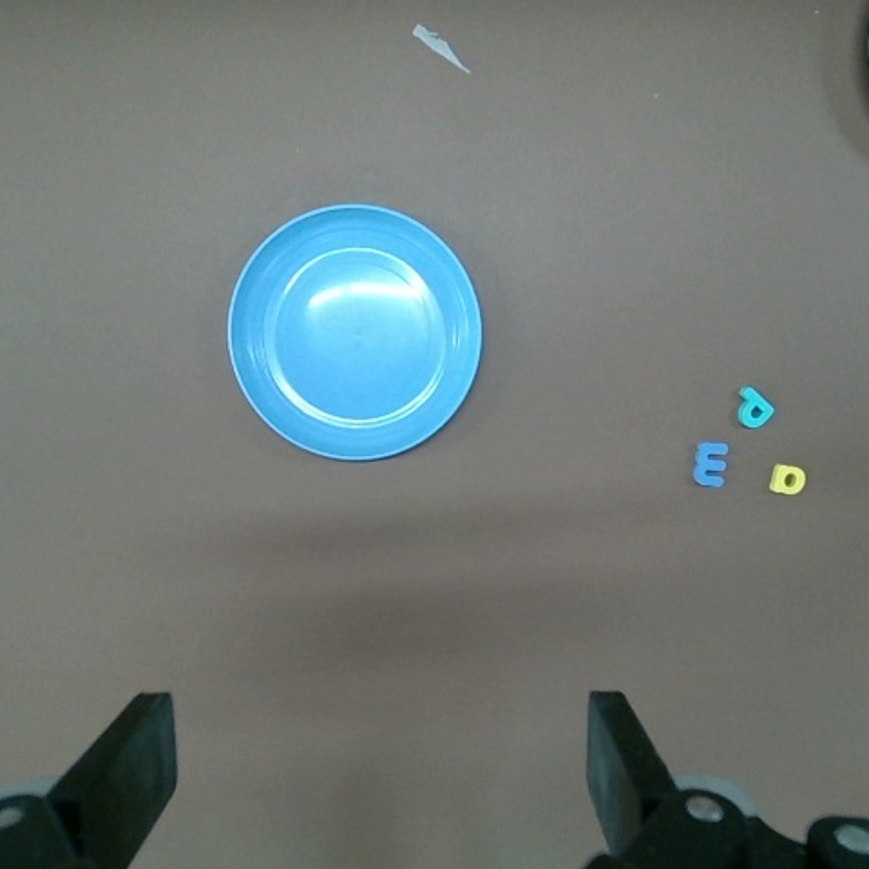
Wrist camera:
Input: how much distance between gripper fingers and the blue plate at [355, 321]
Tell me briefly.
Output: 43.0 cm from the fingertips.
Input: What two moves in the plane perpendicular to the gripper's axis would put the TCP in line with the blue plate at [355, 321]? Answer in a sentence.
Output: Shift 4.8 cm to the left and 12.4 cm up.
